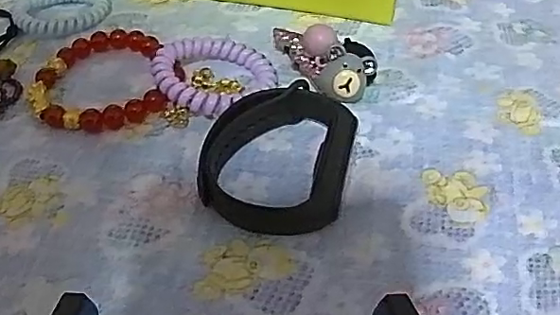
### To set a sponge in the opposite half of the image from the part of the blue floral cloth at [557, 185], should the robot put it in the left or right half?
left

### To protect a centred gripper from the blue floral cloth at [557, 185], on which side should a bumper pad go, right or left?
right

